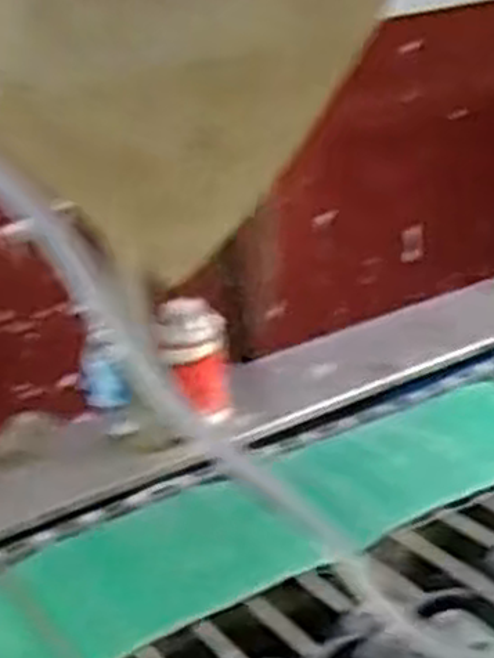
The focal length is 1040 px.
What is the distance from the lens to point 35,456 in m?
1.45

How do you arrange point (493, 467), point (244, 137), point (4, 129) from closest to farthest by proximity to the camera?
point (4, 129) < point (244, 137) < point (493, 467)

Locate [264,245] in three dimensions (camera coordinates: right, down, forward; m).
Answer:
(0.034, -0.141, 1.866)

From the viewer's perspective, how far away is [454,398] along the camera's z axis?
5.154ft

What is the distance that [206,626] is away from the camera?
3.729 ft

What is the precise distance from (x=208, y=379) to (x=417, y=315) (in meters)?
0.52

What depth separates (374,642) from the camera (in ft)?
2.84

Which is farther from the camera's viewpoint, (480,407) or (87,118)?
(480,407)

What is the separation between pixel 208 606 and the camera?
115.3cm

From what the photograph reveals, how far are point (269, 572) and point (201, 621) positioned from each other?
98 mm

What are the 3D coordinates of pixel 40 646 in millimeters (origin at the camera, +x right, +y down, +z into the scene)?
(-228, 349, 1135)

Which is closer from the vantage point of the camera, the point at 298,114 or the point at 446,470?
the point at 298,114

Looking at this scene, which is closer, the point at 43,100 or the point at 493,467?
the point at 43,100

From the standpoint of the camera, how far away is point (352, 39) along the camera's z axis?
0.42m

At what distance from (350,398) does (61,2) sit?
124.2cm

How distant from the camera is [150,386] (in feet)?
4.75

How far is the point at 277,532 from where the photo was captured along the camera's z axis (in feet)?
4.09

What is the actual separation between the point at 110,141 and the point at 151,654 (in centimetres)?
87.3

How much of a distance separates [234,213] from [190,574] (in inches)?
33.17

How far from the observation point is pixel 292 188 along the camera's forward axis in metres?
2.95

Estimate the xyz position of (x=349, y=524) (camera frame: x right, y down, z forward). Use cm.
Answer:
(12.6, 24.1, 126.6)

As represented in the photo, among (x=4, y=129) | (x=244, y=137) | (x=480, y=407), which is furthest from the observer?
(x=480, y=407)

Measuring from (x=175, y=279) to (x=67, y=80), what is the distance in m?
0.08
